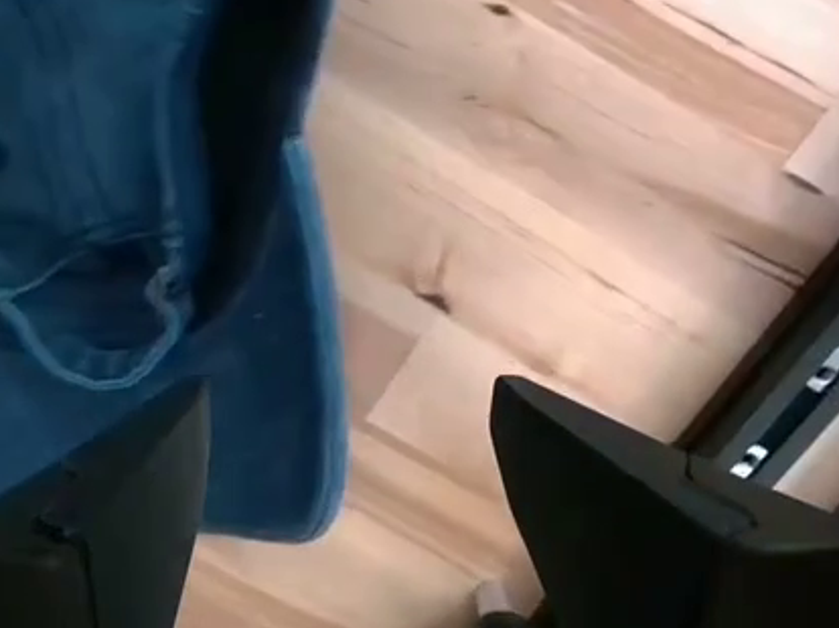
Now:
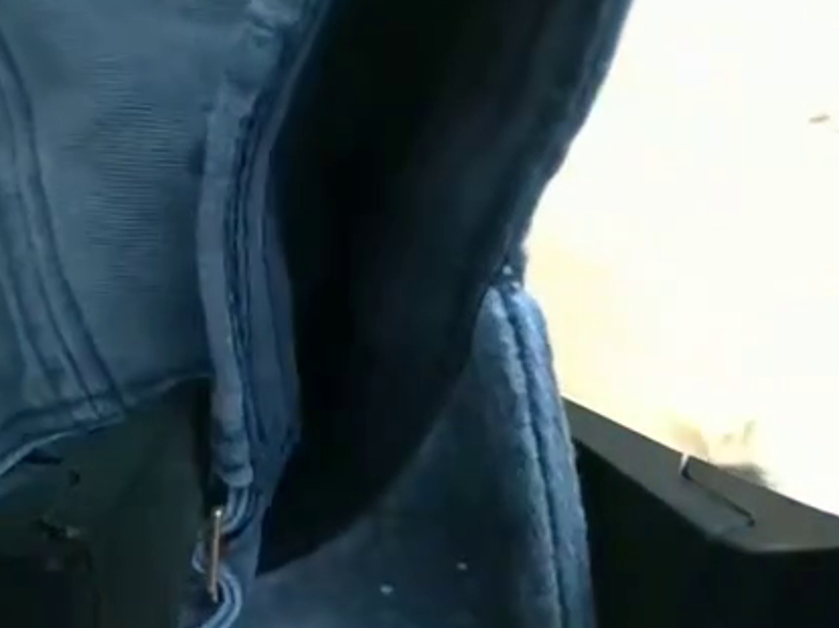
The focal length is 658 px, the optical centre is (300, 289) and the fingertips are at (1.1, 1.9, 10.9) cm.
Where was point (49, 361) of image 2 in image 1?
[75, 202]
